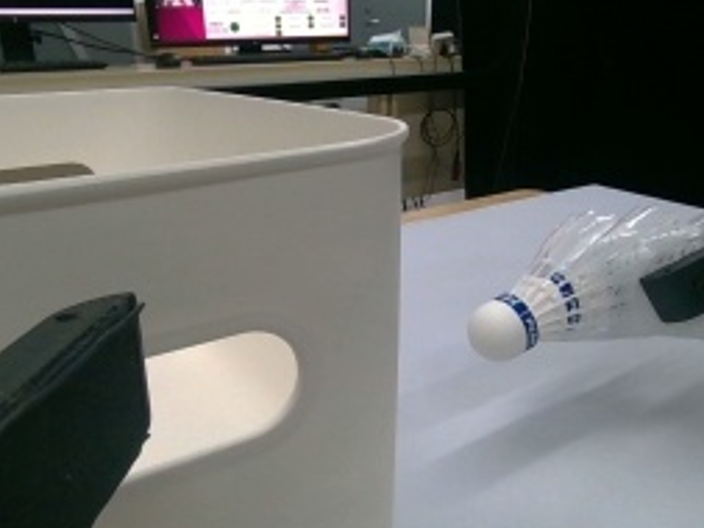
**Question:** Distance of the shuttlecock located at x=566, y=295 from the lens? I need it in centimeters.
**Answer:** 25.5 centimeters.

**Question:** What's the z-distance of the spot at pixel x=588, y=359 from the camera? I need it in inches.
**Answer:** 13.1 inches.

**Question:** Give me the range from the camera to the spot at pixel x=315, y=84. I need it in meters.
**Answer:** 1.461 meters.

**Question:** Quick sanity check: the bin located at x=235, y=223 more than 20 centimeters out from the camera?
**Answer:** No.

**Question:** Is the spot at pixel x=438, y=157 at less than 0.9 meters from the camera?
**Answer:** No.

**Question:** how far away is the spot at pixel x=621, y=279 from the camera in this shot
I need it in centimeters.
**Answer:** 25.6 centimeters.

